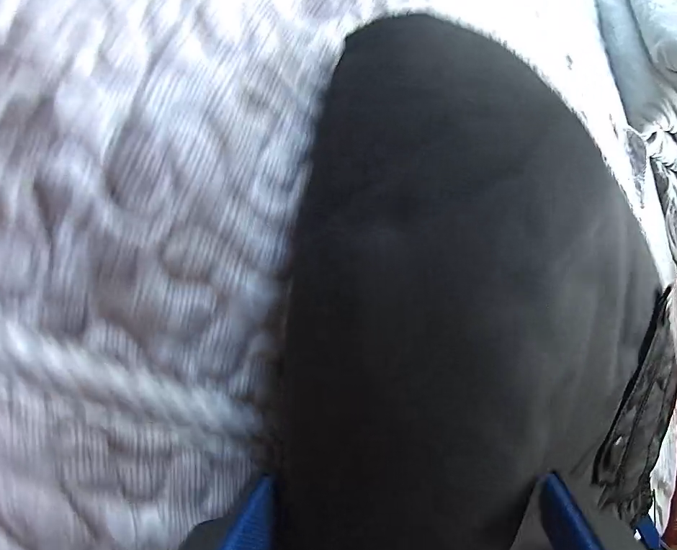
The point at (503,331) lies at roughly 0.103 meters from the camera.
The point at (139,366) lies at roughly 0.110 meters from the camera.
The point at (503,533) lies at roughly 0.095 meters from the camera.
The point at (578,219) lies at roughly 0.128 meters from the camera.
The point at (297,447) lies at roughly 0.109 meters from the camera.
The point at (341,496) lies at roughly 0.099 meters from the camera.
